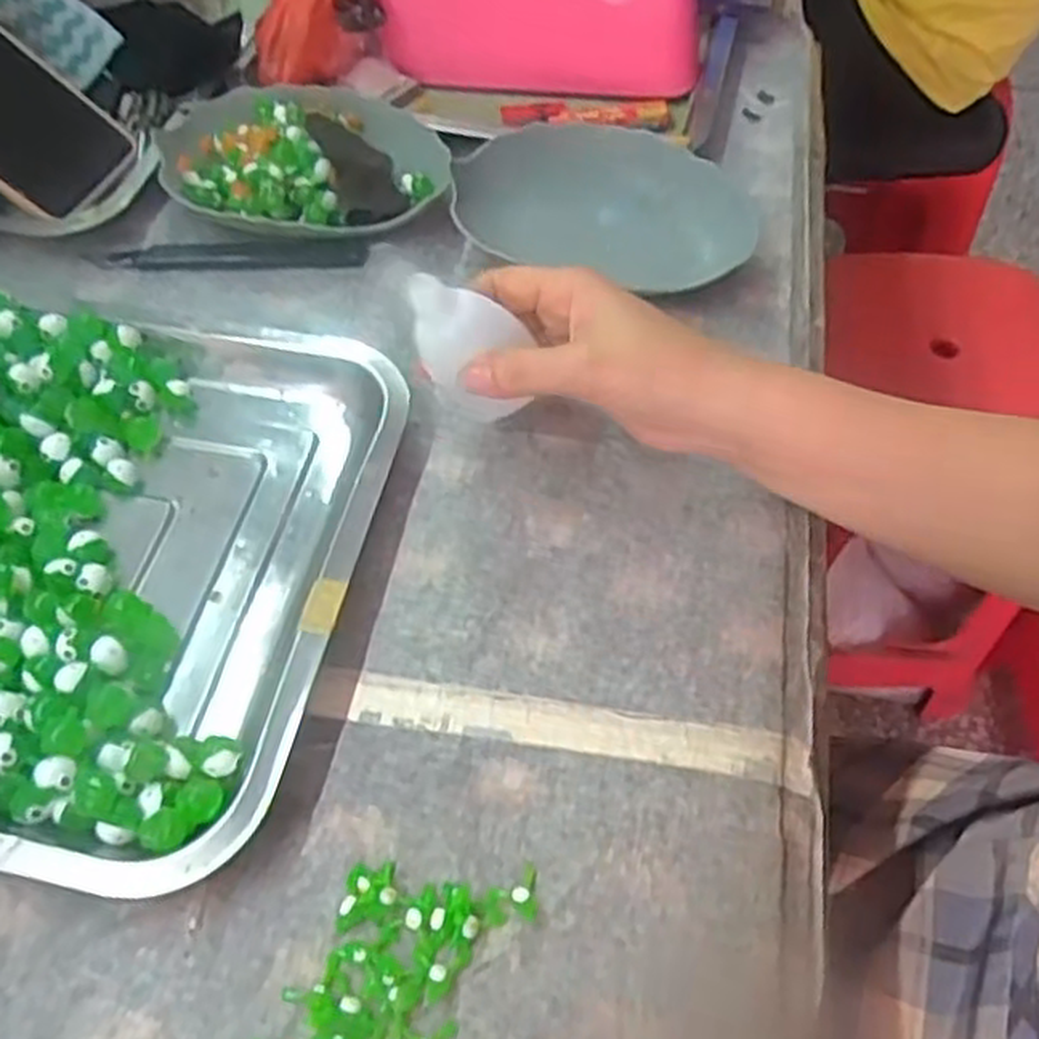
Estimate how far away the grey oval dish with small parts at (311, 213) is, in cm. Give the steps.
Edges: (159, 161), (450, 161)
True size across the line of sight ≈ 16.9 cm
Size in pixels = 450 - 159 = 291 px
Focal length ≈ 910 px
Depth = focal length * true size / size in pixels = 910 * 16.9 / 291 = 52.8 cm
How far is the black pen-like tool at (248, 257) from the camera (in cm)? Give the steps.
Edges: (93, 257), (368, 257)
True size across the line of sight ≈ 15.3 cm
Size in pixels = 368 - 93 = 275 px
Depth = focal length * true size / size in pixels = 910 * 15.3 / 275 = 50.6 cm
